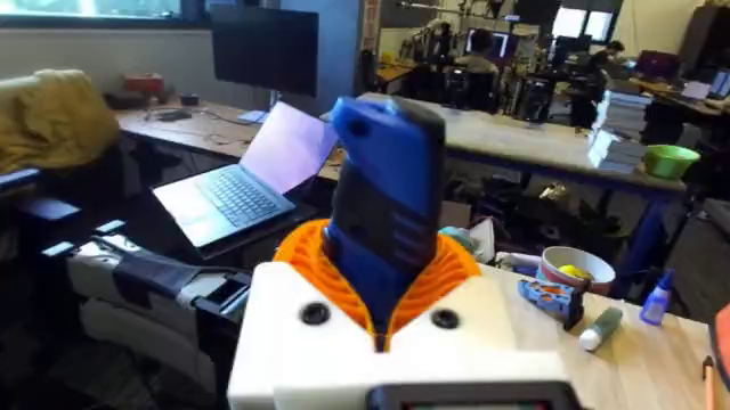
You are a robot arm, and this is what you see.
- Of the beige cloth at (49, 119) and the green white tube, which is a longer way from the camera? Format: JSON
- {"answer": "beige cloth"}
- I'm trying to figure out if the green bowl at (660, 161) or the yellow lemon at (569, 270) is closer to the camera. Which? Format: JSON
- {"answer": "yellow lemon"}
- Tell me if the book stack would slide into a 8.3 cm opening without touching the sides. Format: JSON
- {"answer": false}
